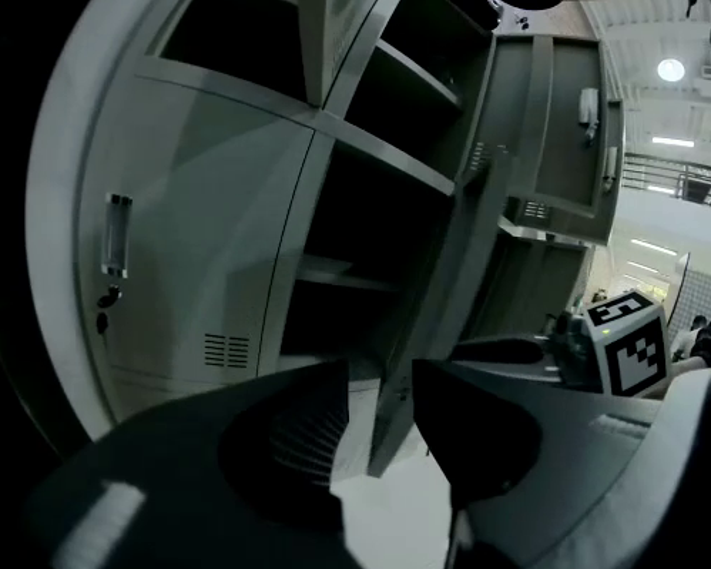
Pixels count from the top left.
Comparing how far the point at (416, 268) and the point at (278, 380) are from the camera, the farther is the point at (416, 268).
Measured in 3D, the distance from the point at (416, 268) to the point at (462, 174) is 216 mm.
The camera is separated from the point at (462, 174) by 360 mm.
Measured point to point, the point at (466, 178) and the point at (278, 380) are 434 mm apart.
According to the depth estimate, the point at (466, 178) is 348 mm from the camera.
